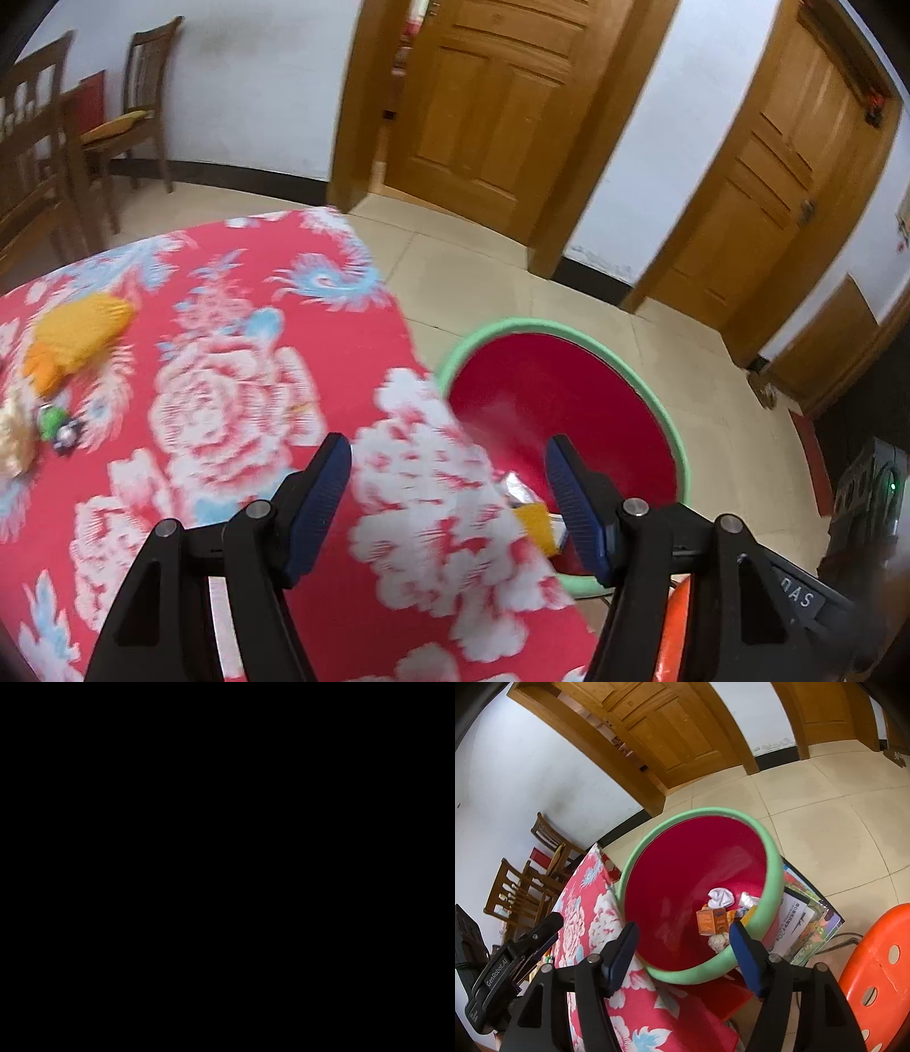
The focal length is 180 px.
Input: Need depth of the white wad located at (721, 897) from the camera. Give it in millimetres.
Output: 405 millimeters
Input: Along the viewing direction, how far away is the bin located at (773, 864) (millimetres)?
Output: 142 millimeters
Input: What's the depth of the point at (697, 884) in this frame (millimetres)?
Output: 397 millimeters
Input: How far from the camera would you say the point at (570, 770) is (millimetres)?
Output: 991 millimeters
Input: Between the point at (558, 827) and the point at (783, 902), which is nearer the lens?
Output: the point at (783, 902)
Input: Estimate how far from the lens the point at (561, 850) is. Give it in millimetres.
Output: 1600 millimeters
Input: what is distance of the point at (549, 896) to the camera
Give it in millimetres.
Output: 1096 millimeters
